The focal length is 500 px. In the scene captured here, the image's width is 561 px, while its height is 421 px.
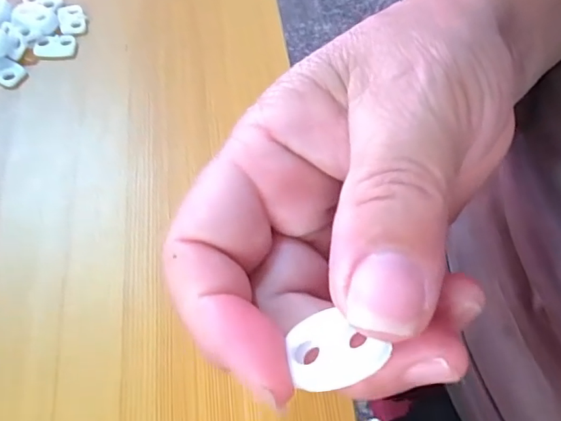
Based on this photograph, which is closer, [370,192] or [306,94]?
[370,192]

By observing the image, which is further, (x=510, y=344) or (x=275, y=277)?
(x=510, y=344)

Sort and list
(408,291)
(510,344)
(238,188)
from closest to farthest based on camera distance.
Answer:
(408,291), (238,188), (510,344)

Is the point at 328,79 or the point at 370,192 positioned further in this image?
the point at 328,79

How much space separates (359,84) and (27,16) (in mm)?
188

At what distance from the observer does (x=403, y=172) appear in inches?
3.94

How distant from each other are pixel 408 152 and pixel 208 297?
5.1 cm

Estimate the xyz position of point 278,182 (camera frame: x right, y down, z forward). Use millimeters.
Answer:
(-1, -7, 118)

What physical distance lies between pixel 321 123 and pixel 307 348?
53 mm

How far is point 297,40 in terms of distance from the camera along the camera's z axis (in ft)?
3.35

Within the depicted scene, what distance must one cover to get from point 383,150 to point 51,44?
0.19 meters

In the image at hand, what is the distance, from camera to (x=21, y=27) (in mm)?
229

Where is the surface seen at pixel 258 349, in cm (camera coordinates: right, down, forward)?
(-0.4, 2.7, 9.7)

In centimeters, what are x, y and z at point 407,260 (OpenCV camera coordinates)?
(2.4, 0.9, 9.4)

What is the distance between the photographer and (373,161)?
0.10m

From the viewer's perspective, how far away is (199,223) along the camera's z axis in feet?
0.37

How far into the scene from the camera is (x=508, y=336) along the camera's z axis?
0.717 ft

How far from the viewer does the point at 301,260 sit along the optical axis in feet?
0.40

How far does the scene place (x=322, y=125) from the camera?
120mm

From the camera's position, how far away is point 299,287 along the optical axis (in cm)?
11.8

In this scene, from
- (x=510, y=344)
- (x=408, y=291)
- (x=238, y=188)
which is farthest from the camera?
(x=510, y=344)

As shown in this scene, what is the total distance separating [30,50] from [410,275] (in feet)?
0.69

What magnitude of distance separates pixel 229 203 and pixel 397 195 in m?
0.04
